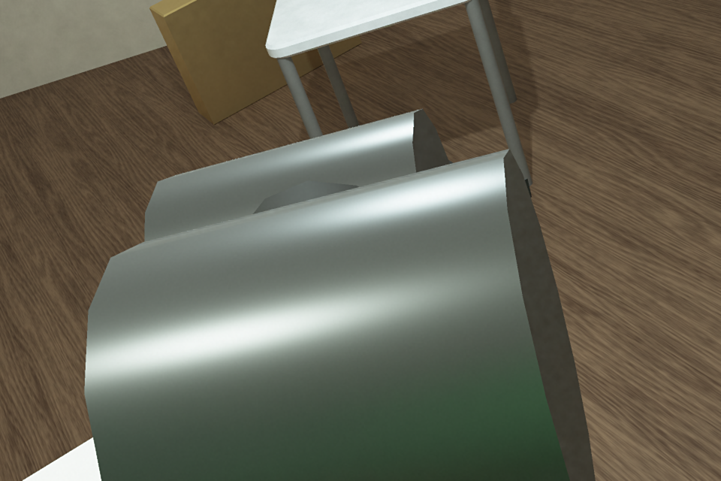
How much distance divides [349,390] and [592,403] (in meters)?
1.555

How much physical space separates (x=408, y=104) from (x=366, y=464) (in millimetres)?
2569

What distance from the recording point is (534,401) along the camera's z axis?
0.686 feet

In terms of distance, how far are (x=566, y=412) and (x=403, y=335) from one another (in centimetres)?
4.8

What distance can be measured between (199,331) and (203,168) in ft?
0.548

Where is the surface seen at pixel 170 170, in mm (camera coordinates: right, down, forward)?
(-508, -186, 2909)

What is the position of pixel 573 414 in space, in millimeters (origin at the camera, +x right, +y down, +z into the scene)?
(50, 41, 254)

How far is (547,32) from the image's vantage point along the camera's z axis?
9.262ft

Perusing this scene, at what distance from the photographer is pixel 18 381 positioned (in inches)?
91.33

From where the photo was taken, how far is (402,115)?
0.373m

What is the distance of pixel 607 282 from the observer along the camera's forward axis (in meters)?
1.937

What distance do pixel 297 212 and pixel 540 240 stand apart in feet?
0.223

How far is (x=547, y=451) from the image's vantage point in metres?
0.213

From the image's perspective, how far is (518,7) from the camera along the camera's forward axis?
3012 millimetres

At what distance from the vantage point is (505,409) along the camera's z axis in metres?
0.211

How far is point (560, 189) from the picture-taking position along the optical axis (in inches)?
87.54

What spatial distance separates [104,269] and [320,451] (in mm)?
2447

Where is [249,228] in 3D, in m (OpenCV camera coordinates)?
(-0.025, -0.003, 0.248)

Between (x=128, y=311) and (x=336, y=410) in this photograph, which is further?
(x=128, y=311)

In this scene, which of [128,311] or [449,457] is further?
[128,311]
